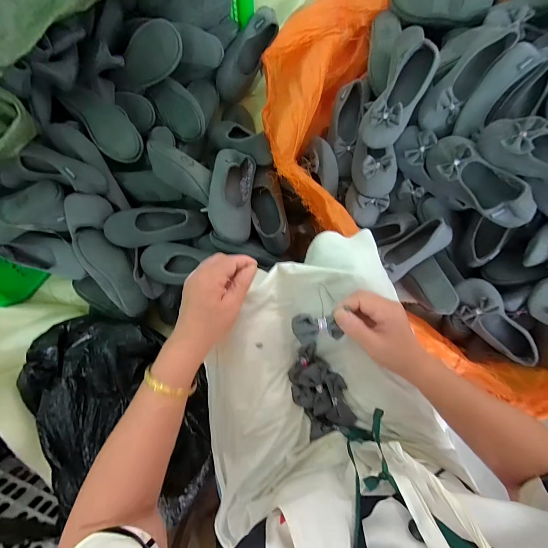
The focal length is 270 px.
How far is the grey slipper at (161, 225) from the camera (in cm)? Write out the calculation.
Opposite edges: (104, 232), (206, 217)
Actual span across the view ~ 25.0 cm
Span in pixels = sqrt((206 - 104)**2 + (232 - 217)**2) = 103 px
Distance = focal length * actual span / span in pixels = 270 * 25.0 / 103 = 65.5 cm
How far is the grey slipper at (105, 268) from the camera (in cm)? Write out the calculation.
Opposite edges: (77, 232), (145, 310)
Actual span across the view ~ 25.9 cm
Span in pixels = sqrt((145 - 77)**2 + (310 - 232)**2) = 103 px
Distance = focal length * actual span / span in pixels = 270 * 25.9 / 103 = 67.9 cm
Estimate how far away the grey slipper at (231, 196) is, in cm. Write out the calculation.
Opposite edges: (235, 149), (227, 241)
Actual span across the view ~ 21.6 cm
Span in pixels = sqrt((235 - 227)**2 + (241 - 149)**2) = 92 px
Distance = focal length * actual span / span in pixels = 270 * 21.6 / 92 = 63.4 cm
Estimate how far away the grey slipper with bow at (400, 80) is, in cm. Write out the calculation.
Opposite edges: (422, 29), (368, 147)
Actual span across the view ~ 29.4 cm
Span in pixels = sqrt((422 - 368)**2 + (147 - 29)**2) = 130 px
Distance = focal length * actual span / span in pixels = 270 * 29.4 / 130 = 61.1 cm
